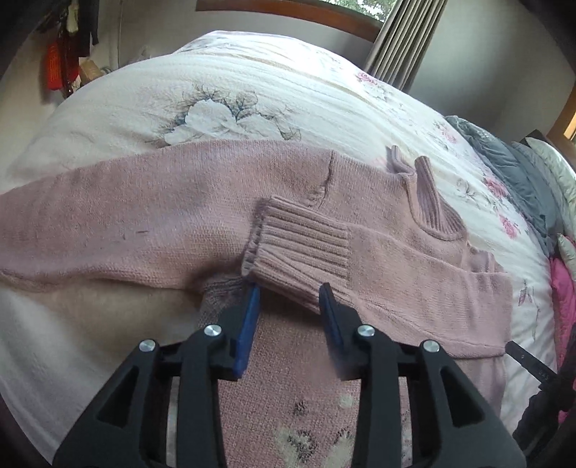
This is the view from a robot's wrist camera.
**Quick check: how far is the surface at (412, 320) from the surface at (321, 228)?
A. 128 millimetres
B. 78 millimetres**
A. 128 millimetres

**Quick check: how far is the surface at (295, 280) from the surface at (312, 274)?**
20 millimetres

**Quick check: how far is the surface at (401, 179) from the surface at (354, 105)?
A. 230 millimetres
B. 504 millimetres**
A. 230 millimetres

